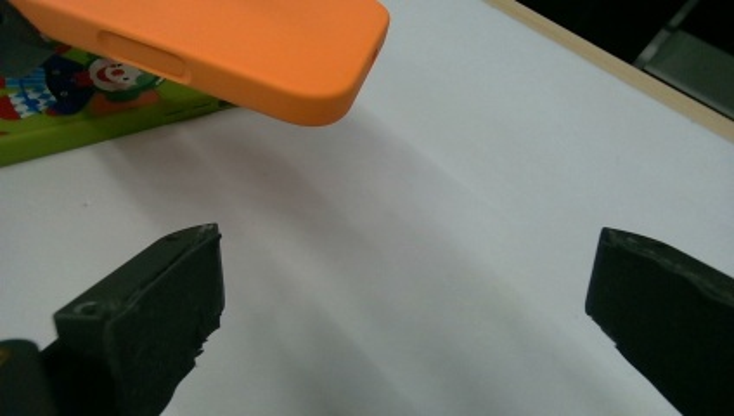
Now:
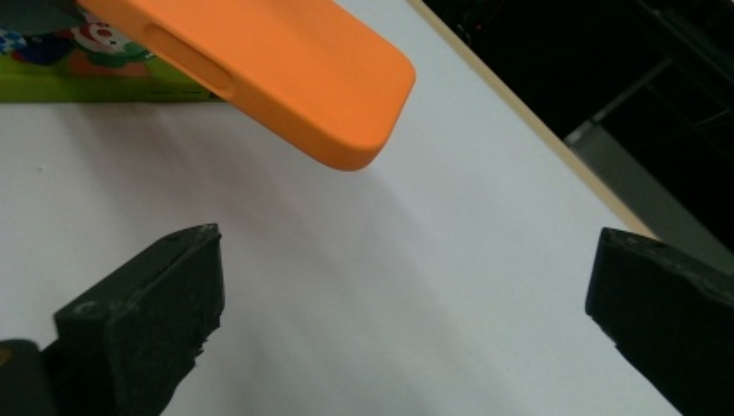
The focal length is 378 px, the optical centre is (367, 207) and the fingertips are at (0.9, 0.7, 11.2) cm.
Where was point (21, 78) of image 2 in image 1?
[57, 130]
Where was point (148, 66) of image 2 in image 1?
[158, 91]
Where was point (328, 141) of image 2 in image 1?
[282, 96]
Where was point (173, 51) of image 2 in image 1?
[131, 53]
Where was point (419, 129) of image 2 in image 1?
[441, 84]
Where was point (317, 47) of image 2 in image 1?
[275, 19]
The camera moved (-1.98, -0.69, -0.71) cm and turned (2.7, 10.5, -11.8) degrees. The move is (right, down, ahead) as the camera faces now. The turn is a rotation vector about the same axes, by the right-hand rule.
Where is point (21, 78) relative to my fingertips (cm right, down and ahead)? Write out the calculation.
Same point in image 1: (57, 130)
Lens distortion: small
Corrected for the turn = (57, 130) rotated by (-2.7, -10.5, 11.8) degrees = (-48, 55)
Shift in x = -48 - 21 = -69 px
Pixels from centre = -48 - 367 = -415 px
Depth = (focal length · move right - pixels from centre · move ahead) / shift = (378 · (-1.98) - (-415) · (-0.71)) / (-69) = (-748.44 - 294.65) / (-69) = -1043.09 / (-69) = 15.1 cm
Right of the camera = (x - centre x) · depth / focal length = (21 - 367) · 15.1 / 378 = -13.8 cm
Down from the camera = (y - centre y) · depth / focal length = (78 - 207) · 15.1 / 378 = -5.2 cm
Offset = (right, down, depth) - fingertips = (-13.8, -5.2, 15.1) - (0.9, 0.7, 11.2) = (-14.7, -5.9, 3.9) cm
Between the fingers? no
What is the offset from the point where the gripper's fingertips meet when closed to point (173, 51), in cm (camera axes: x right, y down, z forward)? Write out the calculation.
Same point in image 1: (131, 53)
Lens distortion: small
Corrected for the turn = (131, 53) rotated by (-2.7, -10.5, 11.8) degrees = (70, -3)
Shift in x = 70 - 173 = -103 px
Pixels from centre = 70 - 367 = -297 px
Depth = (focal length · move right - pixels from centre · move ahead) / shift = (378 · (-1.98) - (-297) · (-0.71)) / (-103) = (-748.44 - 210.87) / (-103) = -959.31 / (-103) = 9.3 cm
Right of the camera = (x - centre x) · depth / focal length = (173 - 367) · 9.3 / 378 = -4.8 cm
Down from the camera = (y - centre y) · depth / focal length = (51 - 207) · 9.3 / 378 = -3.8 cm
Offset = (right, down, depth) - fingertips = (-4.8, -3.8, 9.3) - (0.9, 0.7, 11.2) = (-5.7, -4.5, -1.9) cm
Between the fingers? no
